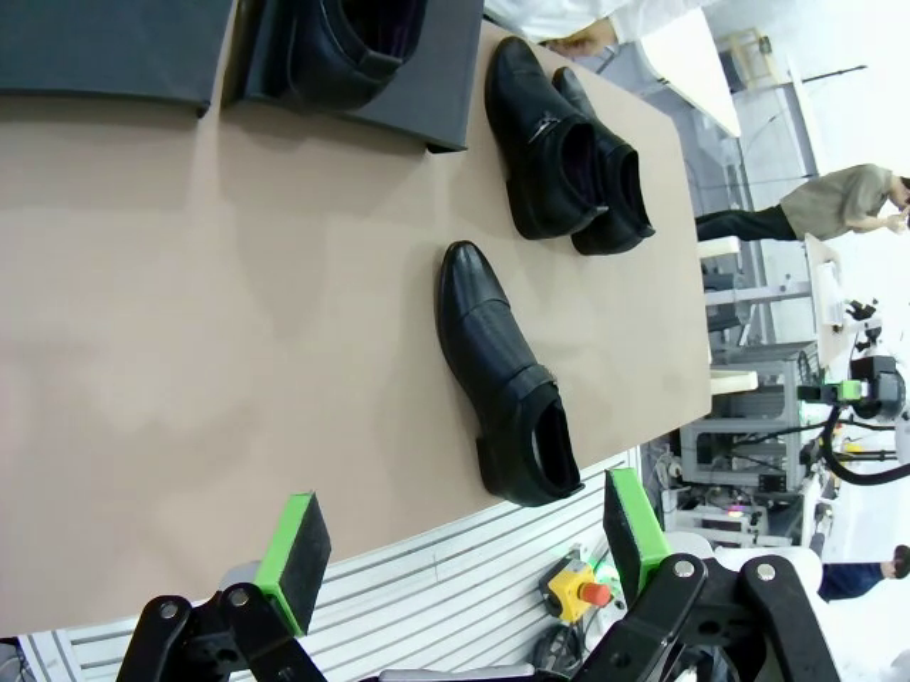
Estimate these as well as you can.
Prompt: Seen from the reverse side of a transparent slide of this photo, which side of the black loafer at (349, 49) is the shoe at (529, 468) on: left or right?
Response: Left.

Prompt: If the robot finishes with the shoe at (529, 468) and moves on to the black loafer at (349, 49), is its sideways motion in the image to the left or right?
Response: Left.

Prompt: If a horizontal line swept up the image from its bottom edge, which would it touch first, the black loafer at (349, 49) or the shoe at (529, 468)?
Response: The shoe.

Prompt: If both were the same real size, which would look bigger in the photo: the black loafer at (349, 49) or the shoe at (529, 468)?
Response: The black loafer.

